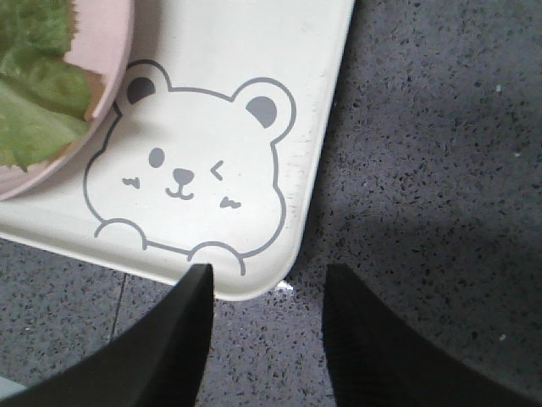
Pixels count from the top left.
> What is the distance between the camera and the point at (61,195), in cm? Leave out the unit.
22.9
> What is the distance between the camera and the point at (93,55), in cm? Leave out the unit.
22.2
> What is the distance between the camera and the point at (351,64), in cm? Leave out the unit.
20.1
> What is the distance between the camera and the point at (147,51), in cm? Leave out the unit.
22.5
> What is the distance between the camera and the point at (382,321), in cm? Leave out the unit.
8.6
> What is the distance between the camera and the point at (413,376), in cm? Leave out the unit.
6.7
